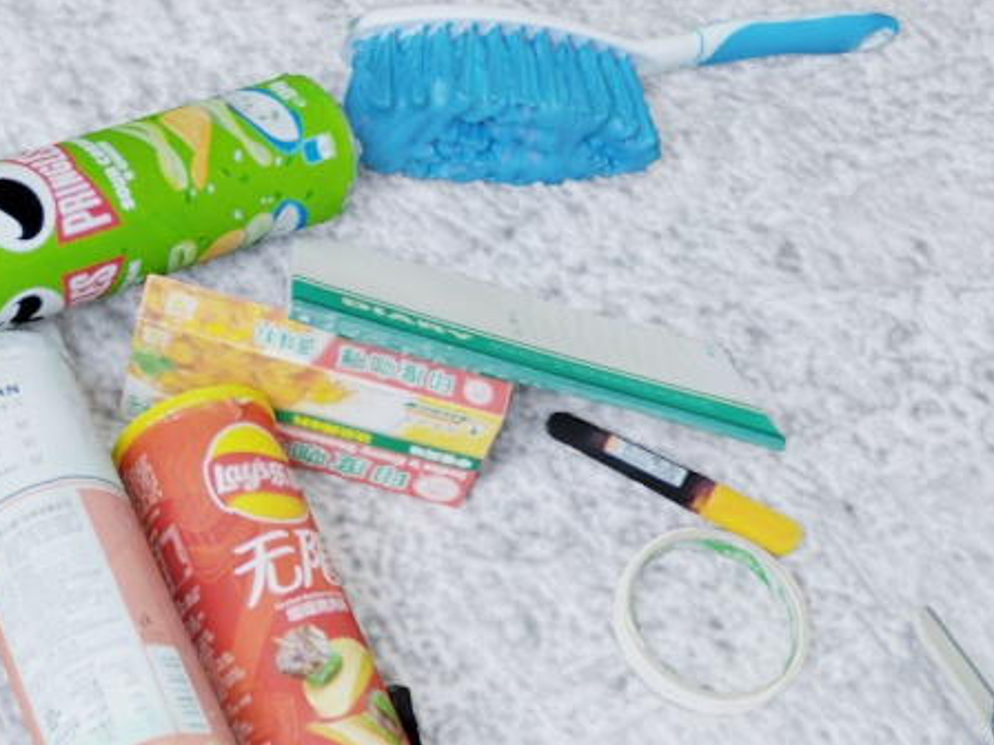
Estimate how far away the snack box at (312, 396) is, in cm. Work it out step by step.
Edges: (131, 341), (492, 447)
Actual size across the view ≈ 15.9 cm
Size in pixels = √((492 − 131)² + (447 − 341)²) = 376 px
Focal length ≈ 2040 px
Distance = focal length × actual size ÷ size in pixels = 2040 × 15.9 ÷ 376 = 86.3 cm
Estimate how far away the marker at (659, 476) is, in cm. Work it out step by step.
Edges: (548, 418), (798, 544)
Actual size across the view ≈ 12.6 cm
Size in pixels = √((798 − 548)² + (544 − 418)²) = 280 px
Distance = focal length × actual size ÷ size in pixels = 2040 × 12.6 ÷ 280 = 91.8 cm
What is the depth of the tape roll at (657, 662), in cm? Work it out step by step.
Edges: (613, 620), (809, 620)
Actual size across the view ≈ 8.5 cm
Size in pixels = 809 − 613 = 196 px
Distance = focal length × actual size ÷ size in pixels = 2040 × 8.5 ÷ 196 = 88.5 cm
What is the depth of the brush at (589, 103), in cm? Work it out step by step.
Edges: (351, 26), (897, 33)
Actual size across the view ≈ 26.7 cm
Size in pixels = √((897 − 351)² + (33 − 26)²) = 546 px
Distance = focal length × actual size ÷ size in pixels = 2040 × 26.7 ÷ 546 = 99.8 cm
